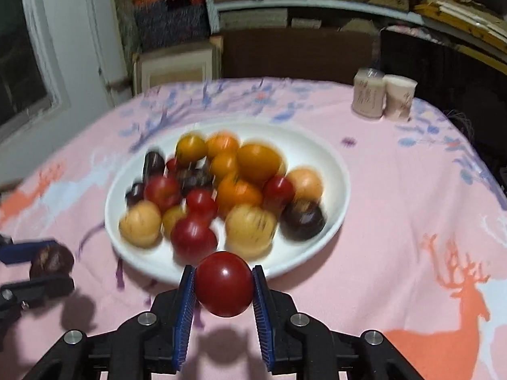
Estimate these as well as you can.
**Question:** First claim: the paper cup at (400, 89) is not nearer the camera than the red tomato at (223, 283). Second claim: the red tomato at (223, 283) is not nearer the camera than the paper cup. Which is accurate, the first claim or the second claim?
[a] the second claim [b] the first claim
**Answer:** [b] the first claim

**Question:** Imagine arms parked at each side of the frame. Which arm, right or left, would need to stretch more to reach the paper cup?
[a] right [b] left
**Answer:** [b] left

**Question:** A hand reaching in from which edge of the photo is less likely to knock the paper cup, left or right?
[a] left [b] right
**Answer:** [a] left

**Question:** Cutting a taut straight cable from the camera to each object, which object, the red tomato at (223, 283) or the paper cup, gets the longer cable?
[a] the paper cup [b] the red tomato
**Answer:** [a] the paper cup

